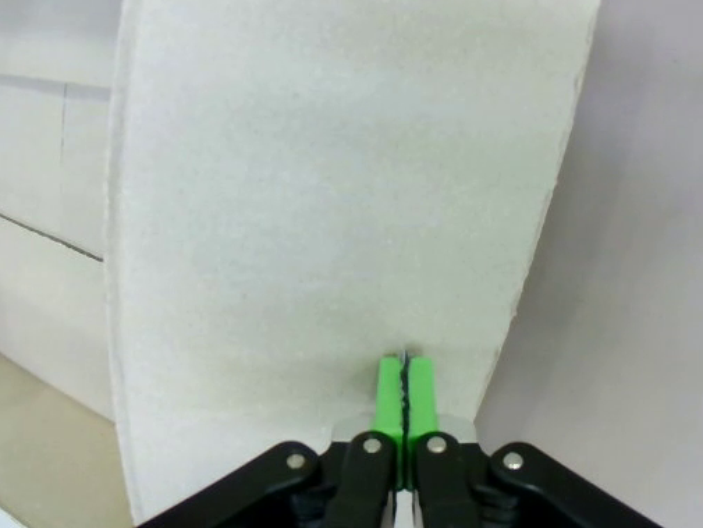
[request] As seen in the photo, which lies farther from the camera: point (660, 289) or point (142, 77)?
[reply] Point (660, 289).
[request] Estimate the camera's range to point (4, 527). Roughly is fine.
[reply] 23 cm.
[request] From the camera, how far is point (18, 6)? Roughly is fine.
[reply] 22 cm.
